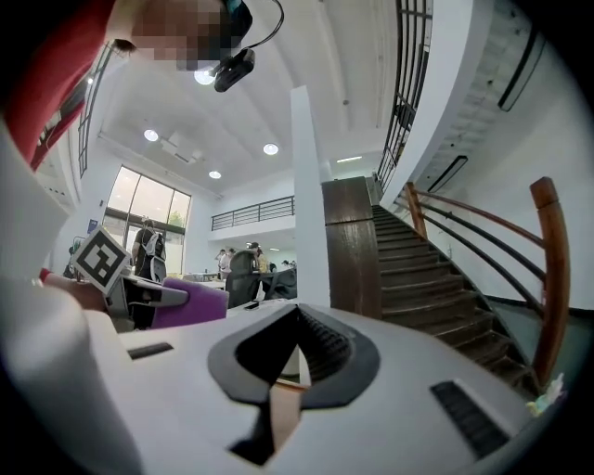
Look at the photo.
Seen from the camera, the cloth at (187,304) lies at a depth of 0.6 feet.
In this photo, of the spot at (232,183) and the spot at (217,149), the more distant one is the spot at (232,183).
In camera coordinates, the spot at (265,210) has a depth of 15.8 feet.
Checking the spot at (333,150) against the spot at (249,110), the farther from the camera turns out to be the spot at (333,150).
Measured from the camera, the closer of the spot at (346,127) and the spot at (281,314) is the spot at (281,314).
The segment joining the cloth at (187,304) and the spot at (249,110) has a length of 15.8 feet.
